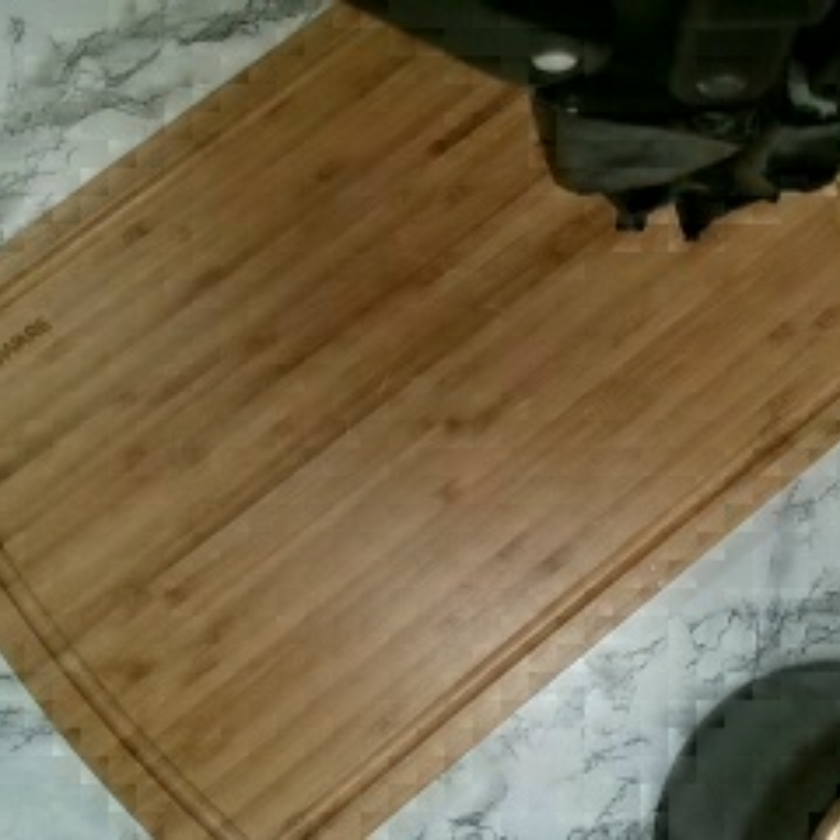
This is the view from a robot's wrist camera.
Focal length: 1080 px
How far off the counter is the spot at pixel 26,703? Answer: About 0.000 m
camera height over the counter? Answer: About 0.470 m
